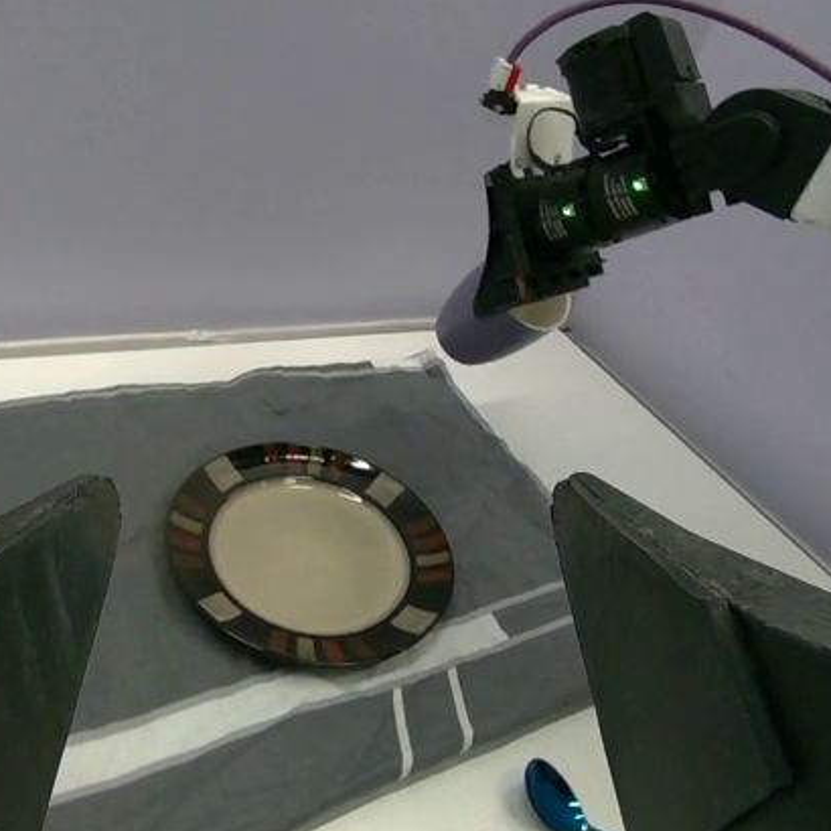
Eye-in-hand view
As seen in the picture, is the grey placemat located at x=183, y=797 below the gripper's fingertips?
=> Yes.
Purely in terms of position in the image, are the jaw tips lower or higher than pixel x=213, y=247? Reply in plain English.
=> In the image, the jaw tips appear lower than pixel x=213, y=247.
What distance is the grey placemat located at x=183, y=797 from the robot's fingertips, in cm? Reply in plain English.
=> Distance from the claw tips to the grey placemat is estimated at 37.7 centimetres.
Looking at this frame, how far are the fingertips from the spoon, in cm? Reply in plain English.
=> The separation between the fingertips and the spoon measures 43.8 centimetres.
